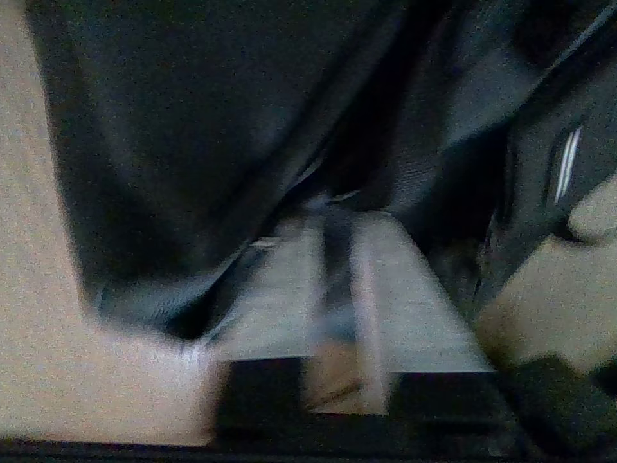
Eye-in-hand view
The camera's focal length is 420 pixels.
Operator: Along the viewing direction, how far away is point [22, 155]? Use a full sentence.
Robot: The distance between the lens and point [22, 155] is 14.2 centimetres.
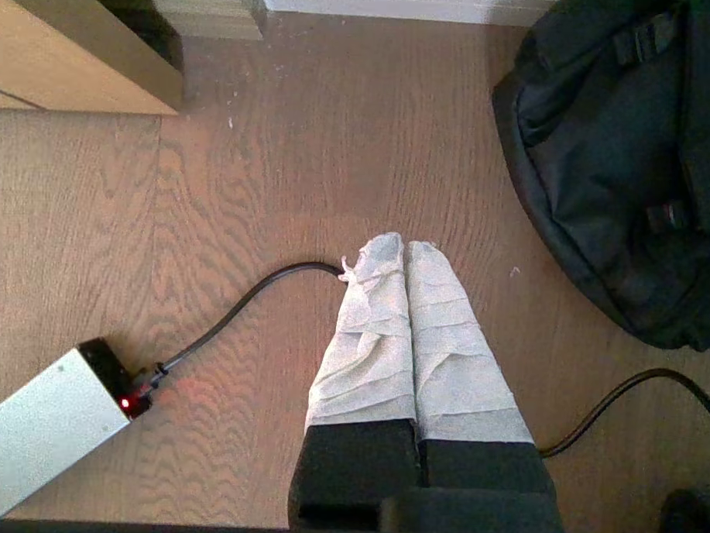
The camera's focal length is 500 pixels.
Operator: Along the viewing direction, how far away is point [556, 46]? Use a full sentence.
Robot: The distance between the lens and point [556, 46] is 43.9 centimetres.
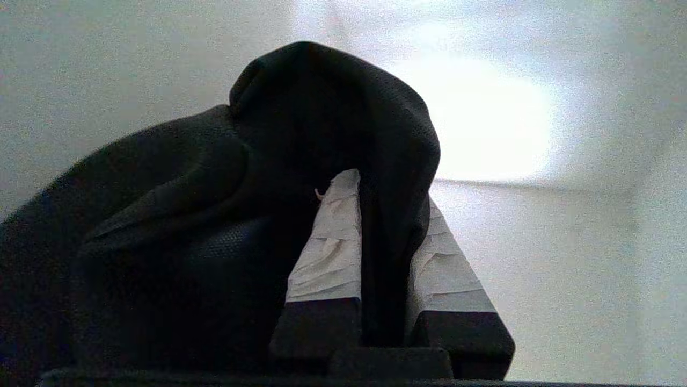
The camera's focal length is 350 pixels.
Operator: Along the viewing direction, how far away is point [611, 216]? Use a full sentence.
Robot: The distance between the lens and point [611, 216] is 61.3 centimetres.
